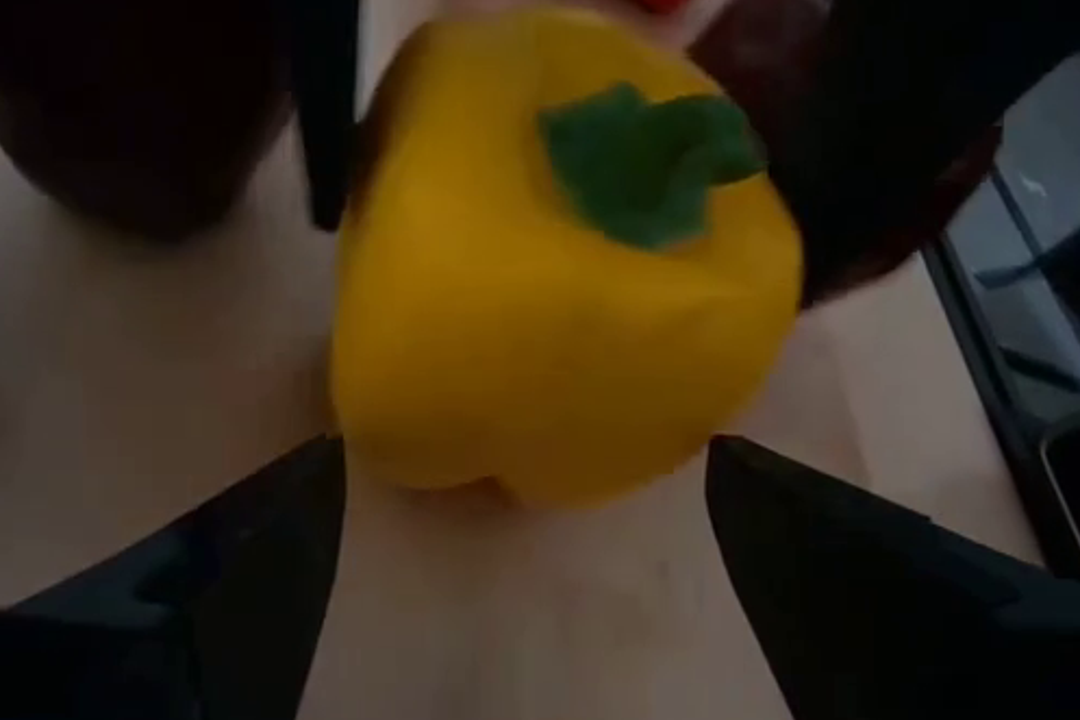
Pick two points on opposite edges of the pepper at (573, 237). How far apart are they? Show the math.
Real size ≈ 8.4 cm
Opposite edges: (536, 504), (604, 19)
Size in pixels = √((604 - 536)² + (504 - 19)²) = 490 px
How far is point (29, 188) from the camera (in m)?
0.153
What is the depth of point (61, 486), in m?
0.122
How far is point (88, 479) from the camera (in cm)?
12.4
